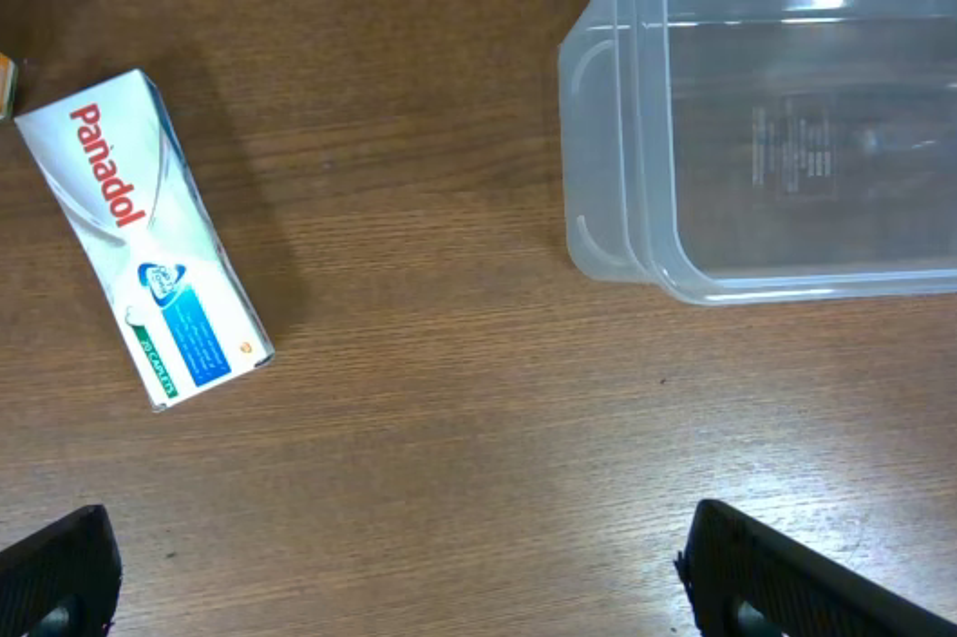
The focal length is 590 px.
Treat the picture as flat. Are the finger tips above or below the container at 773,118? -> Below
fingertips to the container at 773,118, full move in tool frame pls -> Right: 17.2 cm / up: 4.0 cm / forward: 21.9 cm
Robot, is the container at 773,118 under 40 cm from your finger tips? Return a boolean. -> True
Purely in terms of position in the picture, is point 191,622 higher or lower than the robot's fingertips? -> Lower
